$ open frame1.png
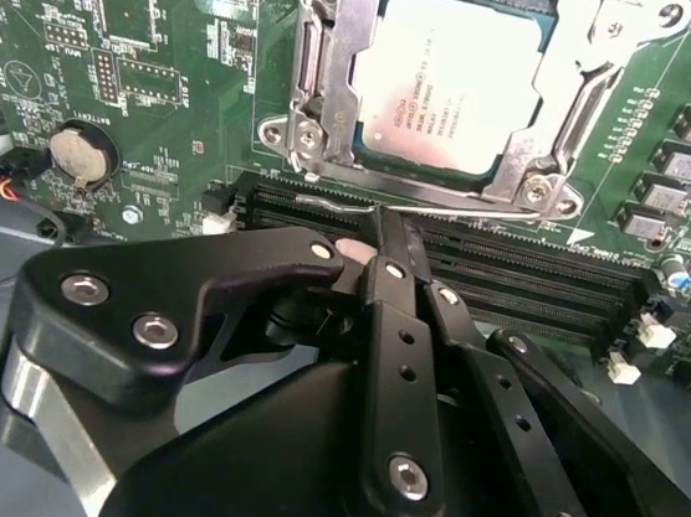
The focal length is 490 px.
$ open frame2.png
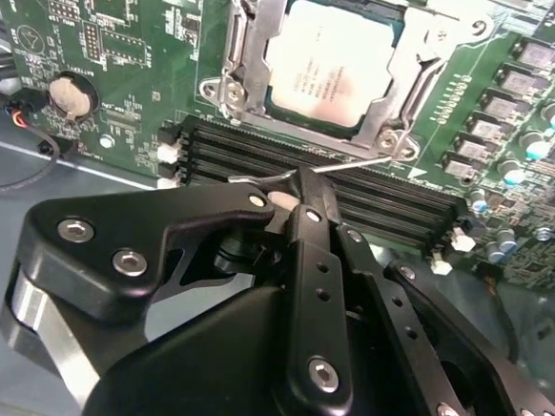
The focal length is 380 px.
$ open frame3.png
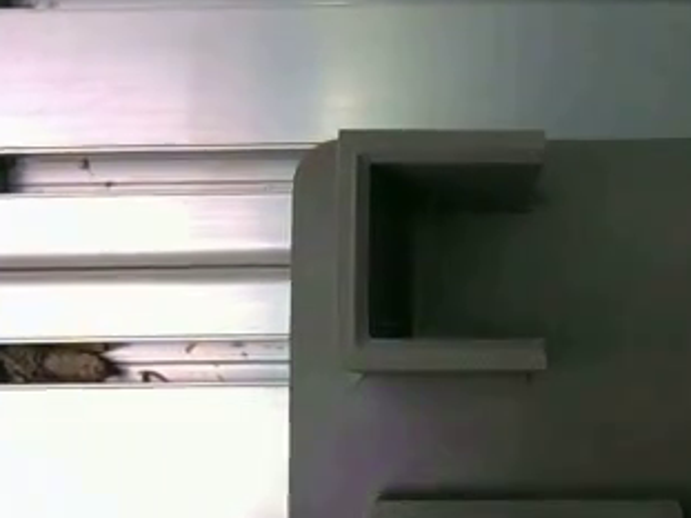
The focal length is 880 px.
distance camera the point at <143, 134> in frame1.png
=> The camera is 16.7 cm from the point at <143, 134> in frame1.png.
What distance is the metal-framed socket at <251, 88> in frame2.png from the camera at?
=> 16.1 cm, roughly.
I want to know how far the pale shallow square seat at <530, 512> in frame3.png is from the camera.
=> Maybe 15.9 cm.
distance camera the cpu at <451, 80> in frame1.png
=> Around 12.9 cm.
